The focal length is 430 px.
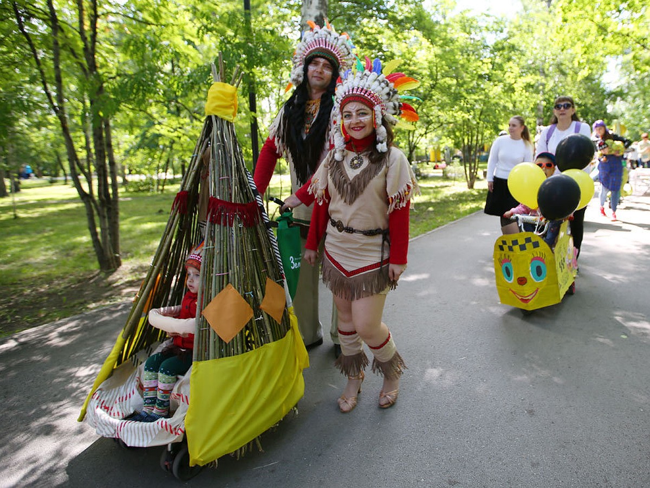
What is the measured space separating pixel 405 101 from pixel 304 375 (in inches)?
80.5

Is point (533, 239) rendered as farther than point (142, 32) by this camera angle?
No

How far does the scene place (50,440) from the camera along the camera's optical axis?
98.2 inches

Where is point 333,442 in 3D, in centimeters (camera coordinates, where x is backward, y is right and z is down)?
(-242, 5, 111)

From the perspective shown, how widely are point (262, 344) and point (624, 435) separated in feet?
6.71

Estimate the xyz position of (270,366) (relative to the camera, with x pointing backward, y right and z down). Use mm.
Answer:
(-2312, -290, 652)

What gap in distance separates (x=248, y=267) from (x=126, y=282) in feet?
13.3

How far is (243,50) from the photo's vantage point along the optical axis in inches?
200

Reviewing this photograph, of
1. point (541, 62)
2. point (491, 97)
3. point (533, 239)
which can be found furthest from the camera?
point (541, 62)

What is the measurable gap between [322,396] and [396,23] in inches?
397

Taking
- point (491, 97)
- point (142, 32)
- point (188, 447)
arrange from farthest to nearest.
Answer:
point (491, 97) → point (142, 32) → point (188, 447)

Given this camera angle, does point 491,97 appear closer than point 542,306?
No

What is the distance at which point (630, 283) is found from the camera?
474 centimetres

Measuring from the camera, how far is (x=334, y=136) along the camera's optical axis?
251 cm

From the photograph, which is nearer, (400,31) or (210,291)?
(210,291)

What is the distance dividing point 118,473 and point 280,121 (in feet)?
7.48

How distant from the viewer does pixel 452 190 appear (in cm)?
1662

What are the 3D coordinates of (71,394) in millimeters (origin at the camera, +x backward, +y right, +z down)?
(-2979, -1744, 1033)

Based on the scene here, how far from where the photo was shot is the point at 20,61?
501cm

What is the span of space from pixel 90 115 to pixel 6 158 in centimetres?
642

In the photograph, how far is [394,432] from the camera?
2486 mm

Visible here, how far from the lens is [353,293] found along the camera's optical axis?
248 centimetres

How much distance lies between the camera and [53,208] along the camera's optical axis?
1498 cm
